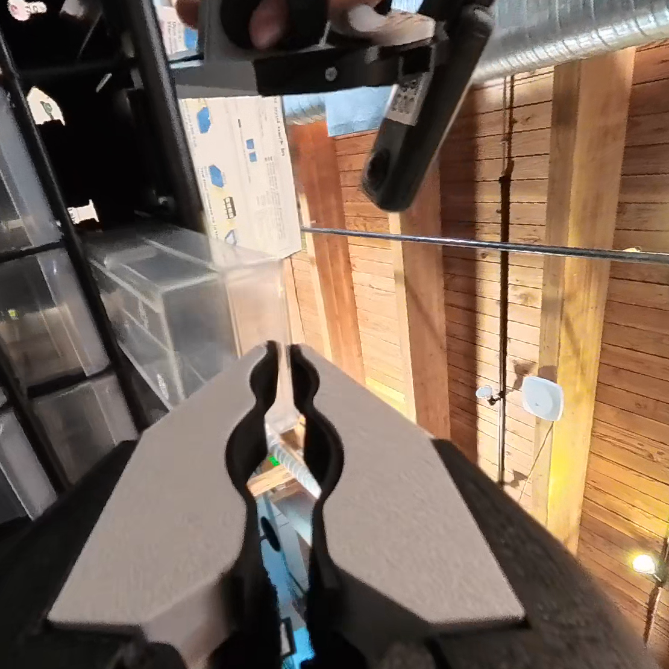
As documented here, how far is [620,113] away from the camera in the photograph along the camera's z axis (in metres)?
2.57

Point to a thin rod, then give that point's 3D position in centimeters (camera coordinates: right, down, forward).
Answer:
[525,250], at (90.3, -37.4, 252.2)

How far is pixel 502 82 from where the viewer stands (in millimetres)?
3093

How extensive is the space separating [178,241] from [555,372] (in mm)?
3008

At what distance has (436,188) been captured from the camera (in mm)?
3673

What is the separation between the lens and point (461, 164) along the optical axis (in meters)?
3.49

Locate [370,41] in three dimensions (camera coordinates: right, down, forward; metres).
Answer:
(0.015, -0.141, 0.264)

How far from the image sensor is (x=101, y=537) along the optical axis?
0.225 ft

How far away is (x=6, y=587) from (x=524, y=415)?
154.67 inches

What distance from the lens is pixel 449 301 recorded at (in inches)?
156.85

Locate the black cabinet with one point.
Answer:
(25,219)

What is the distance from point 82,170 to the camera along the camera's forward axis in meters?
0.28

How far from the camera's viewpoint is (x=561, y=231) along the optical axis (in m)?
2.62

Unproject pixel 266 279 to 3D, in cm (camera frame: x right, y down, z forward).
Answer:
(-2.1, -1.5, 14.7)
